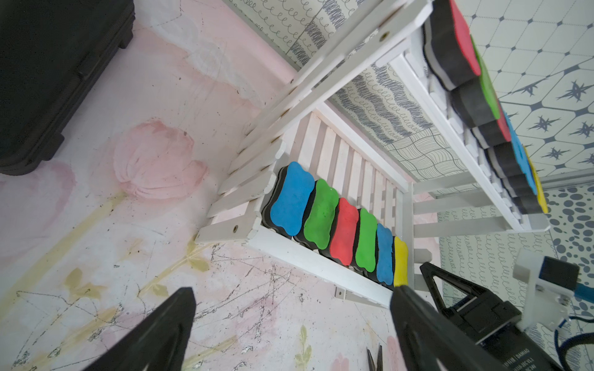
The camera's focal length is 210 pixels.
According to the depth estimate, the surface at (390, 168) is 36.9cm from the camera.
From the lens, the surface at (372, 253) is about 26.5cm away.
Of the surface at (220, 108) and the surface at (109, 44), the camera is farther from the surface at (220, 108).
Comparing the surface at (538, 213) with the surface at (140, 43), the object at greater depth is the surface at (140, 43).
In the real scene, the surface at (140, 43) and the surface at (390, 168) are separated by 43.5cm, point to point.
